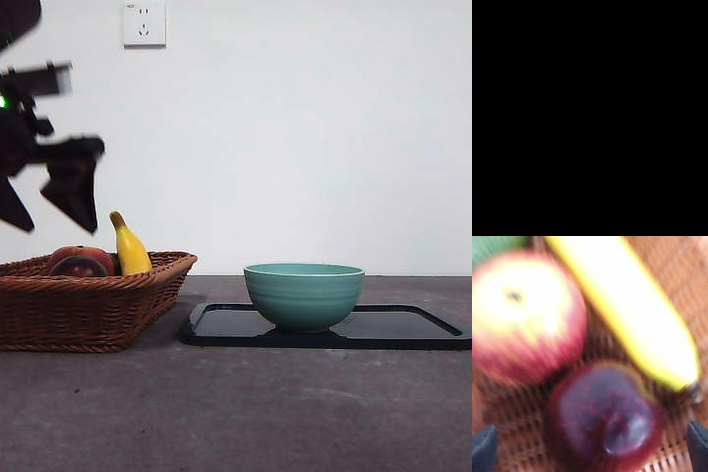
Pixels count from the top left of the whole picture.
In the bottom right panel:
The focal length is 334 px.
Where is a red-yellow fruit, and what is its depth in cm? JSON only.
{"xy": [520, 315], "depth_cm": 16.2}
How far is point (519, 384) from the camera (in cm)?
18.5
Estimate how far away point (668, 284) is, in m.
0.220
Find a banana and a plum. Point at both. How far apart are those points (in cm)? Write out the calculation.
Banana: pixel (602, 271), depth: about 19.7 cm
Plum: pixel (602, 429), depth: about 14.9 cm
Difference across the image: about 8.2 cm
Depth difference = 19.7 - 14.9 = 4.8 cm
Total distance = sqrt(difference across the image^2 + depth difference^2) = sqrt(8.2^2 + 4.8^2) = 9.5 cm
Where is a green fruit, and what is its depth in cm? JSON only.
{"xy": [473, 237], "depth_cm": 19.8}
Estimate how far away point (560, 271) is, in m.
0.179
